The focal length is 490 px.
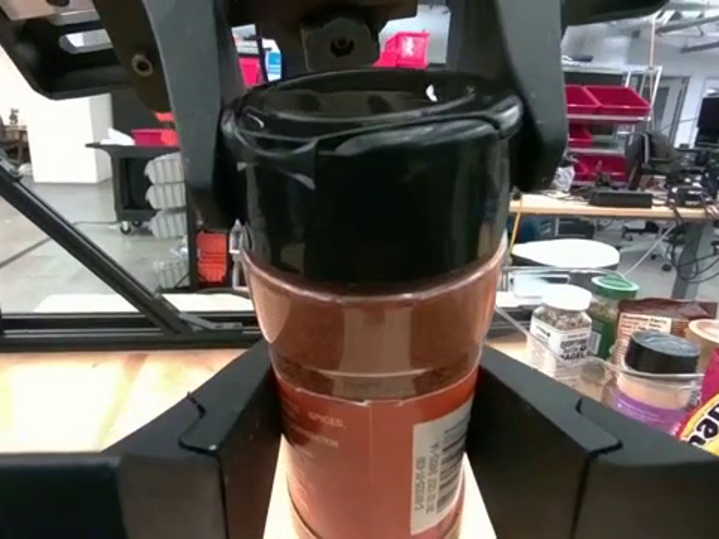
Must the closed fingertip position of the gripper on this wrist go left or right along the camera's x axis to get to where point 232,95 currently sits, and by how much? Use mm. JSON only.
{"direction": "left", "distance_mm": 24}

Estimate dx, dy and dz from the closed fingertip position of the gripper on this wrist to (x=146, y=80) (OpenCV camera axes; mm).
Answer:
(-57, -69, 13)

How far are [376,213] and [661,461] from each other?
4.4 centimetres

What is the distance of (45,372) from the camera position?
19.32 inches

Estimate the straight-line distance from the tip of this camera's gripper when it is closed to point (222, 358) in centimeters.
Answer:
47.5

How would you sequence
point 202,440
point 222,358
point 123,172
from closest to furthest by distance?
point 202,440, point 222,358, point 123,172

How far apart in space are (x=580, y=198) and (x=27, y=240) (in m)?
3.772

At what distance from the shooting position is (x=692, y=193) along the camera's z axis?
96.89 inches

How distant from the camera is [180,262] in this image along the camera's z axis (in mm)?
2749

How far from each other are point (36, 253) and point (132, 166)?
948 millimetres

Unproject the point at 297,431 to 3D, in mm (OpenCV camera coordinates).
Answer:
(-11, 29, 84)

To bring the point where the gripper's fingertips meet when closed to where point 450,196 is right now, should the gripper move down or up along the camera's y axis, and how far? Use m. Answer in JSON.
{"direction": "up", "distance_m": 0.029}

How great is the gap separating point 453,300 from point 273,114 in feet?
0.120

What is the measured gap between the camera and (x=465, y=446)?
0.096 m

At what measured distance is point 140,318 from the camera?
0.577 meters

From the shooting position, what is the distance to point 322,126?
0.204ft

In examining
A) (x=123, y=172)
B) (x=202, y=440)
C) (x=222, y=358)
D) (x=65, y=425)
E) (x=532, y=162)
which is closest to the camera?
(x=202, y=440)

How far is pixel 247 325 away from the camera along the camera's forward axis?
599mm

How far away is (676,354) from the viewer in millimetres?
363

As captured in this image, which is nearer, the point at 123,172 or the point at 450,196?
the point at 450,196

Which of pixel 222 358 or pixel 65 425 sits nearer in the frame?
pixel 65 425

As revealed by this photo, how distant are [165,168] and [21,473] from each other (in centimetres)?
278.2

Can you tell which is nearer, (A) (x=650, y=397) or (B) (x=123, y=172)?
(A) (x=650, y=397)

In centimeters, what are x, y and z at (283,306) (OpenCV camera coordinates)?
(-1.1, 0.5, 7.2)

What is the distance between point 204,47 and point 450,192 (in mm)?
49

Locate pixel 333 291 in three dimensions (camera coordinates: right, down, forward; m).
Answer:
(-0.004, 0.003, 0.068)

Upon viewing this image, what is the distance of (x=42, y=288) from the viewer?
106.84 inches
